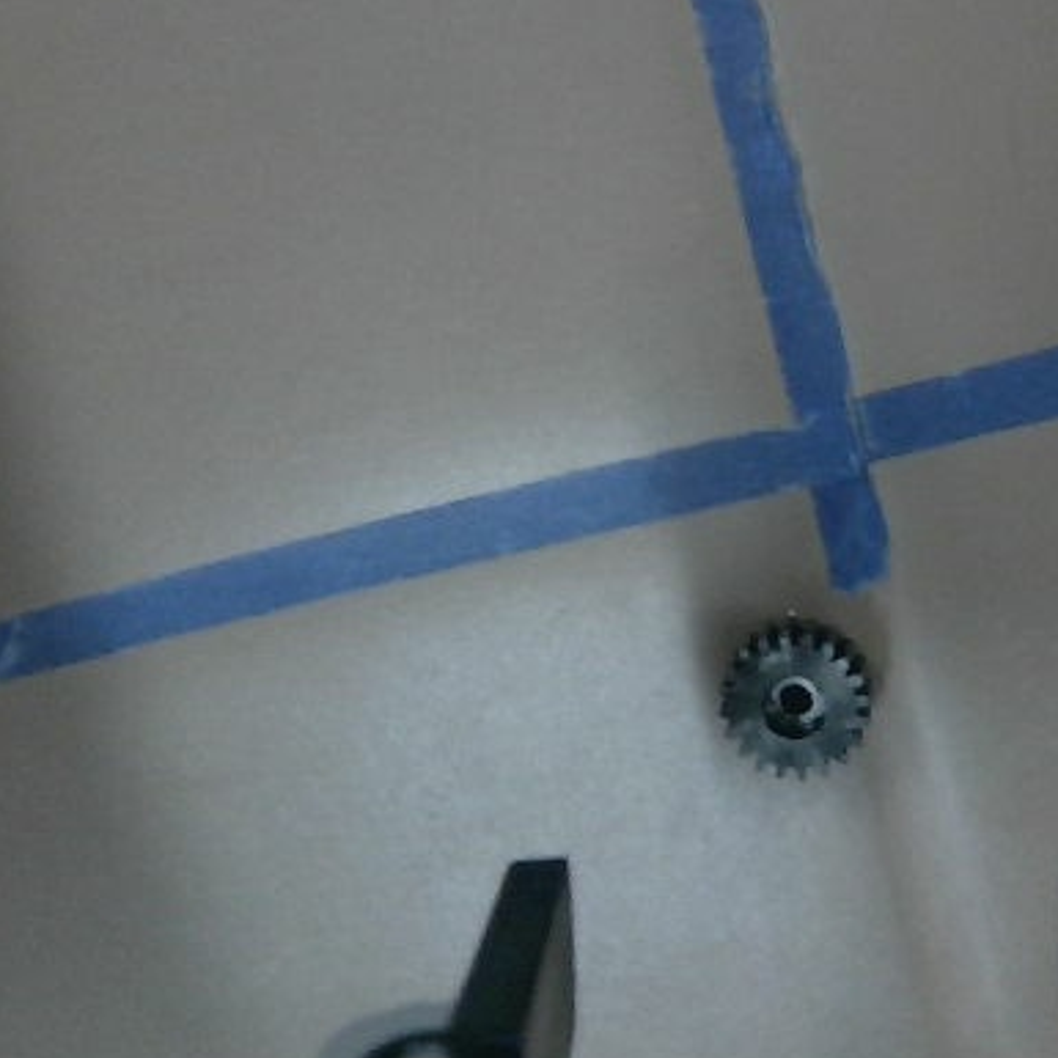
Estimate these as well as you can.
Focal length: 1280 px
The black gear seen at x=798, y=699 measures 0.022 meters across.
